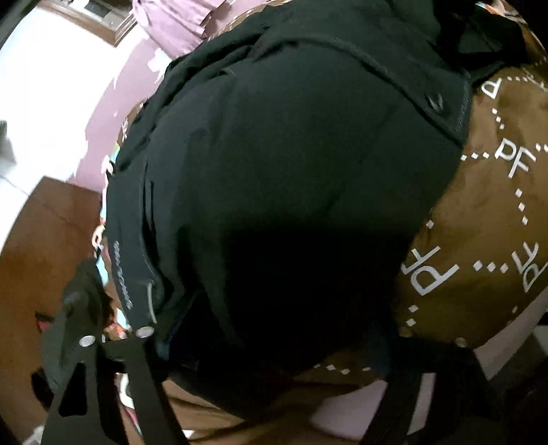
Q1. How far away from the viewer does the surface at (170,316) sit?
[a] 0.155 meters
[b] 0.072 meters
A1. [b] 0.072 meters

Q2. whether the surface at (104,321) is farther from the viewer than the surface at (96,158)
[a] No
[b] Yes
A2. [a] No

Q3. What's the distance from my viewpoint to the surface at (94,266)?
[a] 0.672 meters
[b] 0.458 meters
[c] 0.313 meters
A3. [b] 0.458 meters

